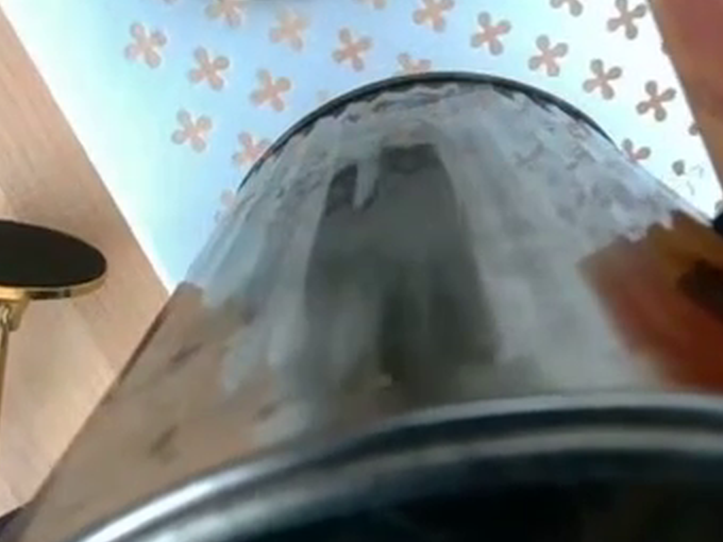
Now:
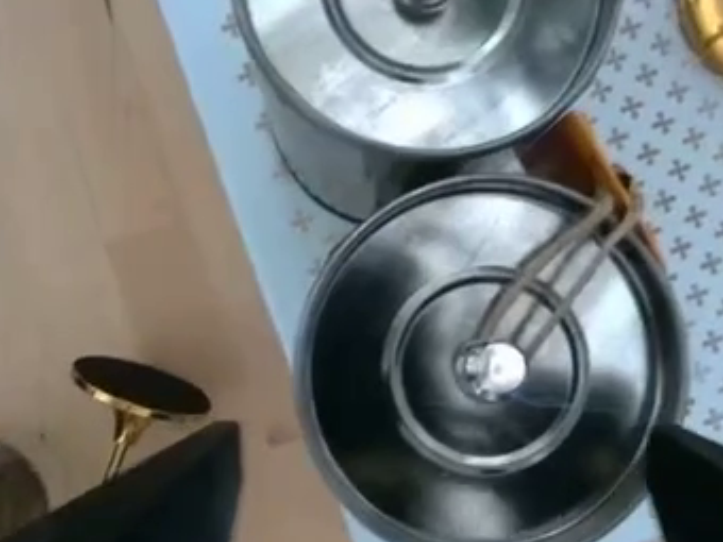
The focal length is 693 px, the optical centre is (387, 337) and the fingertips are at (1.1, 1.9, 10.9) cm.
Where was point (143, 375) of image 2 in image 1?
[4, 234]
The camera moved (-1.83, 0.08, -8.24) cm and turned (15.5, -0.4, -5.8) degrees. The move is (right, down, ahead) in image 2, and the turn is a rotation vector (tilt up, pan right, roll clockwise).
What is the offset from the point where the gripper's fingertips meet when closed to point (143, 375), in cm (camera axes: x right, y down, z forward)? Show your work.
Same point in image 1: (4, 234)
Lens distortion: small
Corrected for the turn = (4, 234) rotated by (-15.5, 0.4, 5.8) degrees = (17, 385)
Disparity in x = 17 - 143 = -126 px
Pixels from centre = 17 - 387 = -370 px
Depth = (focal length · move right - pixels from centre · move ahead) / disparity = (693 · (-1.83) - (-370) · (-8.24)) / (-126) = (-1268.19 - 3048.8) / (-126) = -4316.99 / (-126) = 34.3 cm
Right of the camera = (x - centre x) · depth / focal length = (143 - 387) · 34.3 / 693 = -12.1 cm
Down from the camera = (y - centre y) · depth / focal length = (375 - 337) · 34.3 / 693 = 1.9 cm
Offset = (right, down, depth) - fingertips = (-12.1, 1.9, 34.3) - (1.1, 1.9, 10.9) = (-13.2, 0.0, 23.4) cm
Between the fingers? no
